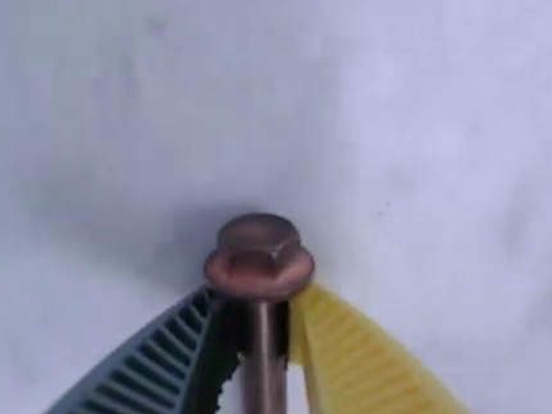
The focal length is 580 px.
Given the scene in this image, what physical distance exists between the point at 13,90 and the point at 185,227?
0.04 m

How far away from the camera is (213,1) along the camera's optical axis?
109 mm

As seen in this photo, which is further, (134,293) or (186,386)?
(134,293)

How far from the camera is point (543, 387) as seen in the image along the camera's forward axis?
0.15 m

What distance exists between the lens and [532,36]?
119 mm

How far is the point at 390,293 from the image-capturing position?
0.14 meters

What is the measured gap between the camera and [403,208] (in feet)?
0.42

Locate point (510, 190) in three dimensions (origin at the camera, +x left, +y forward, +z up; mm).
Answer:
(-53, 131, 4)

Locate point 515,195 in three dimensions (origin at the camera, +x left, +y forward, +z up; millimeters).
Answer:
(-54, 132, 3)

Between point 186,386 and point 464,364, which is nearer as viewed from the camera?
point 186,386

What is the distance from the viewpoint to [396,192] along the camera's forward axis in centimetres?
12.7

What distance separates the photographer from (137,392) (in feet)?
0.31

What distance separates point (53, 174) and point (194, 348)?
4.6 cm

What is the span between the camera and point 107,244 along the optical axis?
4.94 inches

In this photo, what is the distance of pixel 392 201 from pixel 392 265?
0.02 metres

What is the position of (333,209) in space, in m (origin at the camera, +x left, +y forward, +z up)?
(-0.013, 0.127, -0.001)

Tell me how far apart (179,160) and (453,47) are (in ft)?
0.20

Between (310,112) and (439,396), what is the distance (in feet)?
0.19

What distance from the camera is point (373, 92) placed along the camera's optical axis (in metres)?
0.12

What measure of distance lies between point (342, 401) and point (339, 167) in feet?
0.16
